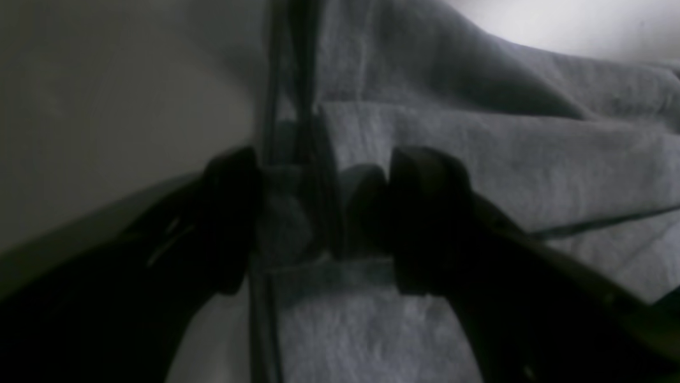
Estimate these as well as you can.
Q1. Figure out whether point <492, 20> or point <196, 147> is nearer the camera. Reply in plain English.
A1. The nearer to the camera, of point <196, 147> and point <492, 20>, is point <196, 147>.

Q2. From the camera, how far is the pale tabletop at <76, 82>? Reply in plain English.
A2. The pale tabletop at <76, 82> has a depth from the camera of 9.2 cm.

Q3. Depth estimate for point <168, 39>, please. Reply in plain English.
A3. The camera sees point <168, 39> at a depth of 10.2 cm.

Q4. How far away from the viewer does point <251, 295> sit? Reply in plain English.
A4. Looking through the camera, point <251, 295> is about 10.3 cm away.

